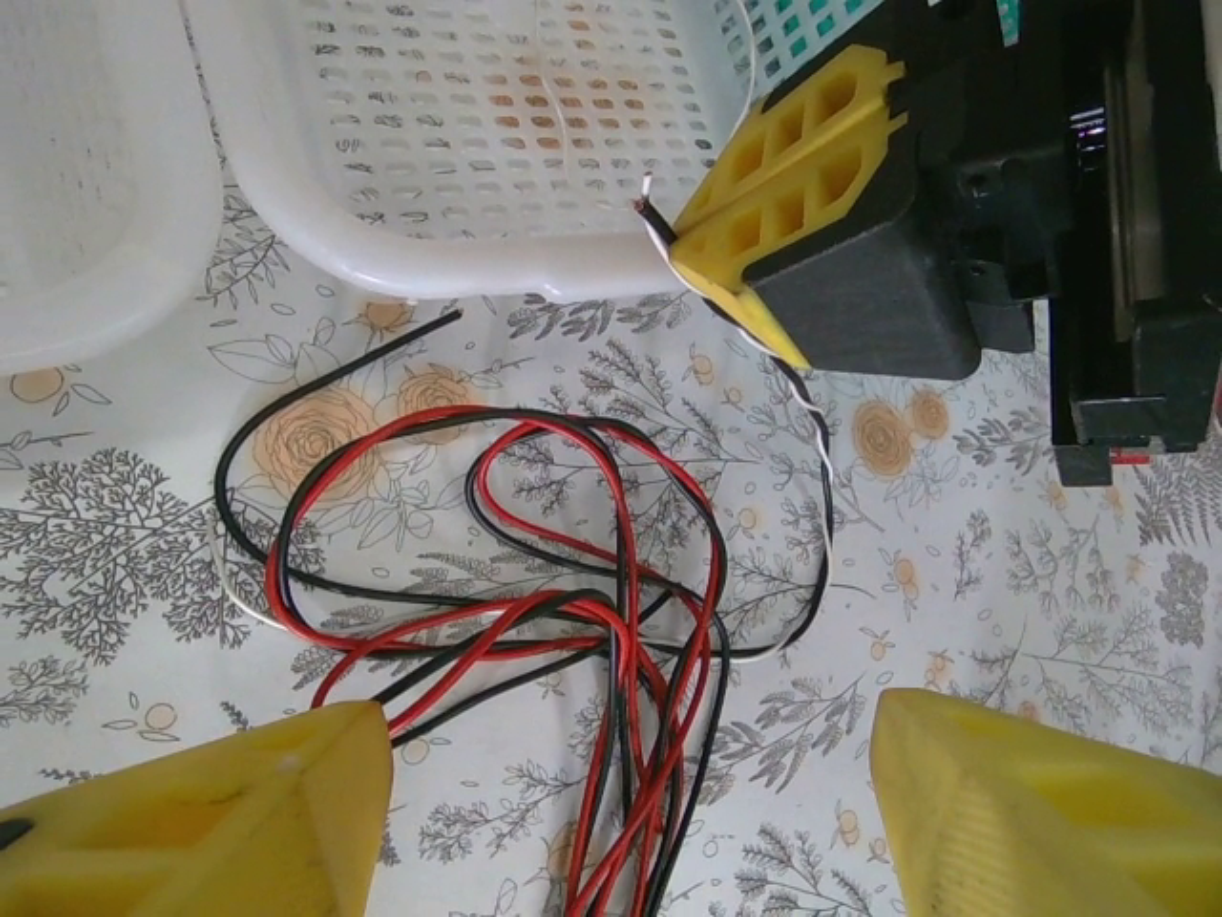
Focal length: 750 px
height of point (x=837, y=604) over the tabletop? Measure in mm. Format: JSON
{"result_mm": 0}
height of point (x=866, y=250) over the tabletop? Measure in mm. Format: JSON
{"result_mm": 173}
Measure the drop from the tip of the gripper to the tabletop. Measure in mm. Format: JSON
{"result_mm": 167}
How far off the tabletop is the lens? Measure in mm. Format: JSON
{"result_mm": 254}
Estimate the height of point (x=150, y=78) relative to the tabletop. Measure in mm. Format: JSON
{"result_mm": 103}
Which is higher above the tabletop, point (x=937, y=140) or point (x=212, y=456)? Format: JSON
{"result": "point (x=937, y=140)"}
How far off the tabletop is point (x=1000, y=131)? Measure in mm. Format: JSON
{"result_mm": 197}
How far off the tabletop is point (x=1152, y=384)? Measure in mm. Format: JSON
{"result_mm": 202}
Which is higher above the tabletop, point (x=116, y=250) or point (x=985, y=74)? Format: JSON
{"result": "point (x=985, y=74)"}
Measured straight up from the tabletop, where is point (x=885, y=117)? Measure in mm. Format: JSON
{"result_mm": 179}
